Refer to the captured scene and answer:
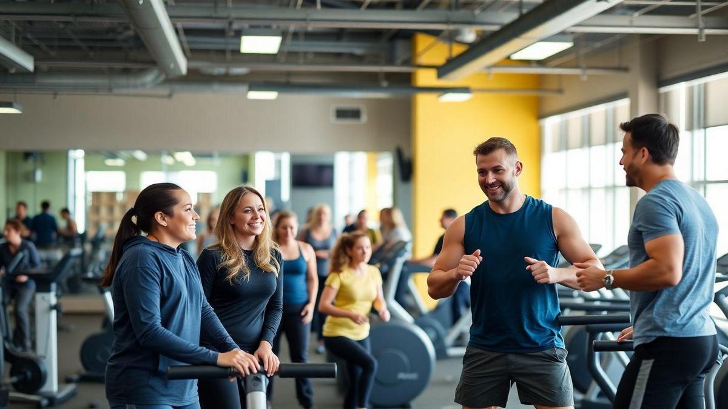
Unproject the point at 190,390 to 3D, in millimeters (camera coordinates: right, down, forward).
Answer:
(-567, 608, 2652)

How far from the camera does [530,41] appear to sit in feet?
21.7

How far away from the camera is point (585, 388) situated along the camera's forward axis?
6.25 m

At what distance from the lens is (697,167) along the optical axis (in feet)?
27.2

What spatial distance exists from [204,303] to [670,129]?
1683mm

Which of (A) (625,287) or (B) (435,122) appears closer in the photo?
(A) (625,287)

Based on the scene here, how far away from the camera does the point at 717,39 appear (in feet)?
25.2

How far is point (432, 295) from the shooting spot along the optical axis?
119 inches

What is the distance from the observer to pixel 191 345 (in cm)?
246

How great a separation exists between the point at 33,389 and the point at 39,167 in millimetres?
6411

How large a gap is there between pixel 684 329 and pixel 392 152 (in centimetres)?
1019

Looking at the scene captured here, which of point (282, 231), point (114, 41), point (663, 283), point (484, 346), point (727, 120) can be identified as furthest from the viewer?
point (114, 41)

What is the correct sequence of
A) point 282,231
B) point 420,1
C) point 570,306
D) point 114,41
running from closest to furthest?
point 570,306 < point 282,231 < point 420,1 < point 114,41

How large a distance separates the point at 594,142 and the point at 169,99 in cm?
603

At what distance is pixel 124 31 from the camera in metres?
10.2

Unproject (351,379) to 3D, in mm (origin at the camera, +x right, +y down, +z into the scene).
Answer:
(-80, 1123, 5207)

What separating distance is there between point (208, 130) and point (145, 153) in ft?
3.67

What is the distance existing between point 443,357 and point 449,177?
12.8ft

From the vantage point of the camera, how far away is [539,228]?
2850 millimetres

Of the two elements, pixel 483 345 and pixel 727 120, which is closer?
pixel 483 345

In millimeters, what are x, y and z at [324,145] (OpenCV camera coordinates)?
(-594, -903, 12344)

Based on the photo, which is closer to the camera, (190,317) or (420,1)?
(190,317)

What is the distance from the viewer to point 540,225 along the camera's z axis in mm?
2855
